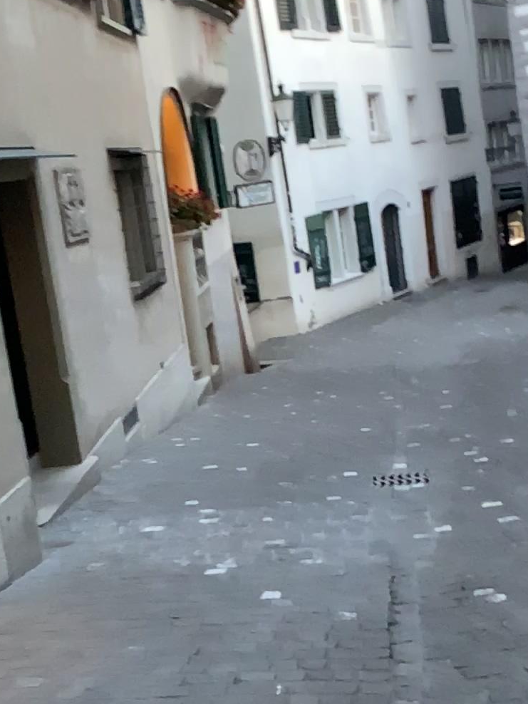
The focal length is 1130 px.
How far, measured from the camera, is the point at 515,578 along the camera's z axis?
4.44 metres

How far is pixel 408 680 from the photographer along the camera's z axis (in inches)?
141

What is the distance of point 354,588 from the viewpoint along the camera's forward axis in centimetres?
459

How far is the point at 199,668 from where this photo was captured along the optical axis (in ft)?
12.6
